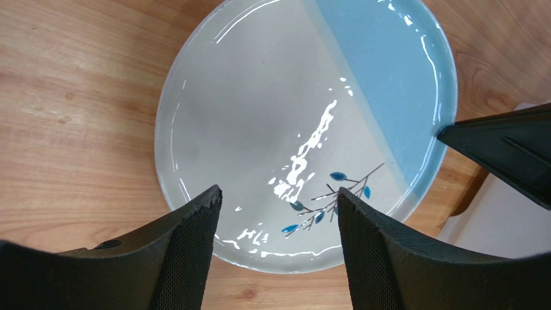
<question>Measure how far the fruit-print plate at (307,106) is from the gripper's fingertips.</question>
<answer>About 7.3 cm.</answer>
